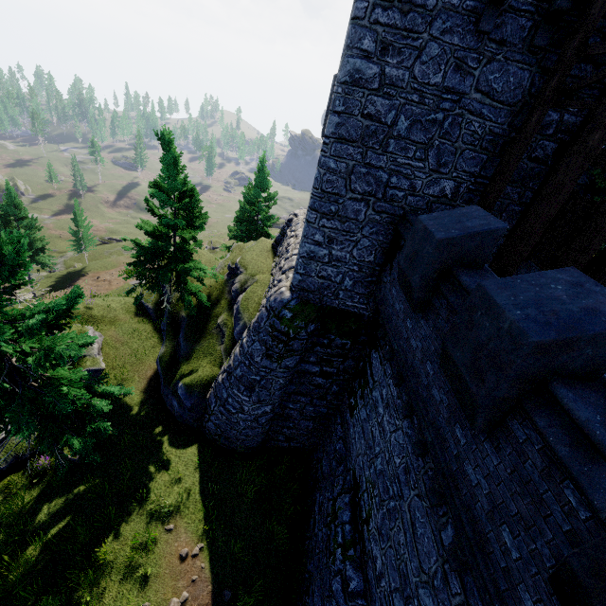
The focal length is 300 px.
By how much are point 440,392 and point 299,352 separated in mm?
6415

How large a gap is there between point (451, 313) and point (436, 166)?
4842mm

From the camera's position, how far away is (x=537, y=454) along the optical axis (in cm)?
374

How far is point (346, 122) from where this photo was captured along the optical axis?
26.6 ft

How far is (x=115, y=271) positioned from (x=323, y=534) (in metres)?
46.3

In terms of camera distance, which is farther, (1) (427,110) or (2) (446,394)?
(1) (427,110)

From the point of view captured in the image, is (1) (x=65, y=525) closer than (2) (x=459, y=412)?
No

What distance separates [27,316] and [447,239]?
9883mm

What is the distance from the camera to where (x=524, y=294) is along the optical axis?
4148 millimetres

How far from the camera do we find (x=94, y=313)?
1989cm

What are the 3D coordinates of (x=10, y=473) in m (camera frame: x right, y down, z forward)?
(-11.41, 6.68, 11.84)

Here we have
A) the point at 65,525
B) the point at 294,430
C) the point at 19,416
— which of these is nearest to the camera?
the point at 19,416

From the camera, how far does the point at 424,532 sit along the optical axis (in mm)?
6387

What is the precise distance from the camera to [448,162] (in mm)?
8414

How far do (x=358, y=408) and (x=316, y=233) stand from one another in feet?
21.9

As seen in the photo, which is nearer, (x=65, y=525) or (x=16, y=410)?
(x=16, y=410)

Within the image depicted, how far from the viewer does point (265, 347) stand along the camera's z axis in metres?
11.5

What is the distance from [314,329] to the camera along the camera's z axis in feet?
36.9

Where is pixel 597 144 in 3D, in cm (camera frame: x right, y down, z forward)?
(550, -296, 565)

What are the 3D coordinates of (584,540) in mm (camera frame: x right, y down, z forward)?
(2874, 2420, 3092)

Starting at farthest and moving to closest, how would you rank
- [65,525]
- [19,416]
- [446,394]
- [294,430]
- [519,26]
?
1. [294,430]
2. [65,525]
3. [19,416]
4. [519,26]
5. [446,394]

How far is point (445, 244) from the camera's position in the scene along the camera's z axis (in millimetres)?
6023

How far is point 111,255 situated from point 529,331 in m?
64.8
